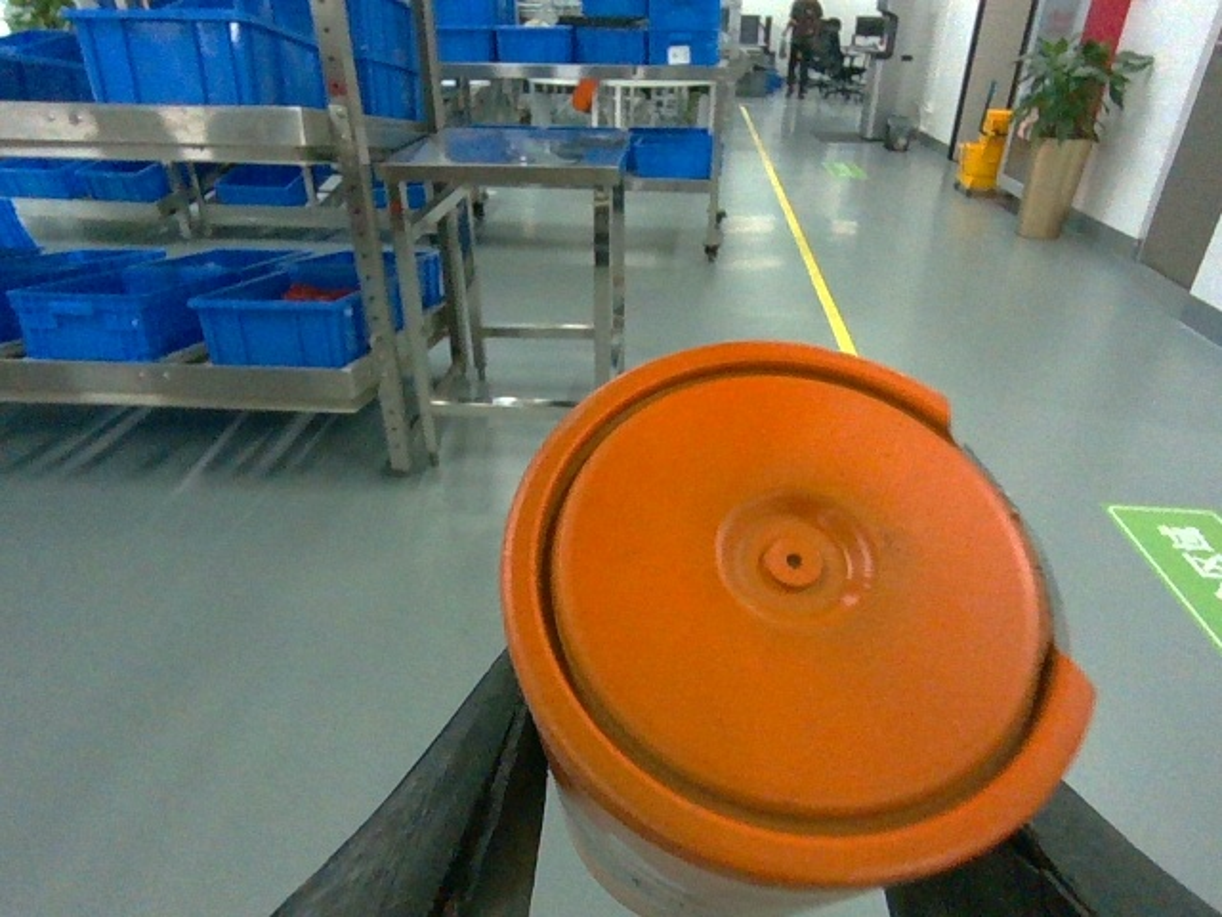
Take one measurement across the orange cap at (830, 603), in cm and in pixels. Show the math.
Actual span ≈ 4.5 cm
Opposite edges: (529, 706), (1026, 538)
Span in the image = sqrt((1026 - 529)^2 + (706 - 538)^2) = 525 px
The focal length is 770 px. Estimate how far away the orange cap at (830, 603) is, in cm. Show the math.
Depth = focal length * actual span / span in the image = 770 * 4.5 / 525 = 6.6 cm
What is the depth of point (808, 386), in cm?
7.0
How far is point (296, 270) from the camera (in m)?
2.123
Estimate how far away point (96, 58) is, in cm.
142.9
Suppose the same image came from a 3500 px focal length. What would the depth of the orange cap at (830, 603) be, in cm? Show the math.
Depth = focal length * actual span / span in the image = 3500 * 4.5 / 525 = 30.0 cm
